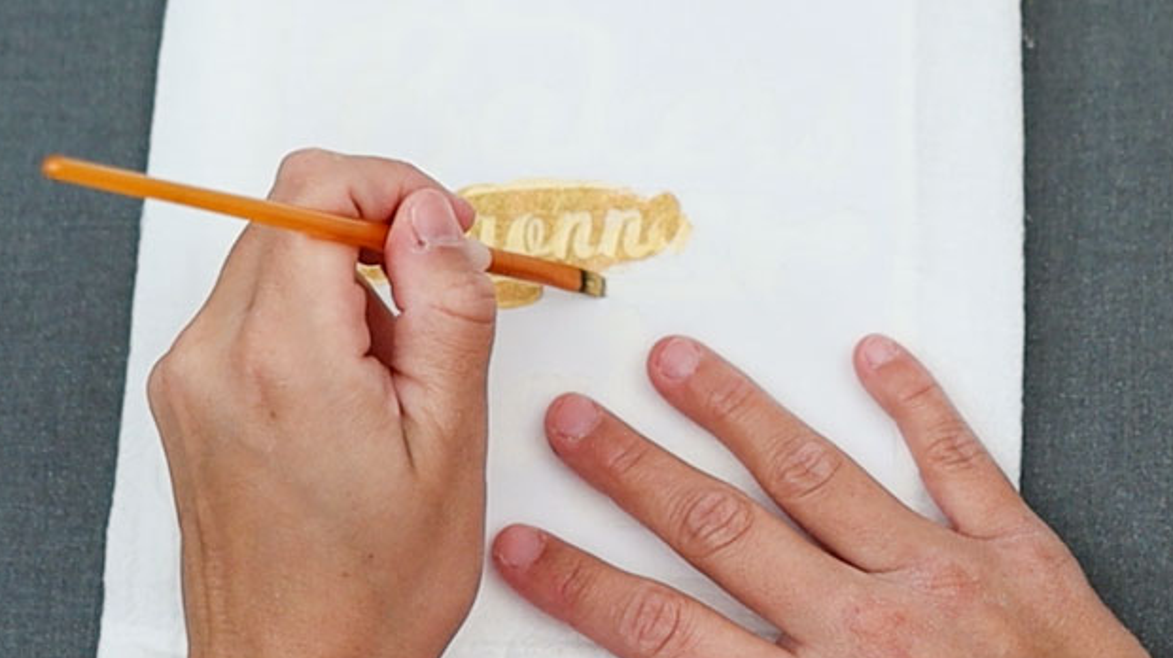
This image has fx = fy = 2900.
From the image, estimate how long the paintbrush at x=301, y=222 really is. (Unit: centimeters) Answer in a sentence.
In the real world, the longest dimension of the paintbrush at x=301, y=222 is about 15.0 cm.
How wide should I open the fingers to get around the paintbrush at x=301, y=222 in centimeters? Answer in a sentence.
To fit around the paintbrush at x=301, y=222, the fingers should spread 0.7 cm.
How far away from the viewer does the paintbrush at x=301, y=222 sit in centimeters? Answer in a sentence.
Measured from the camera, the paintbrush at x=301, y=222 is 76.1 cm away.
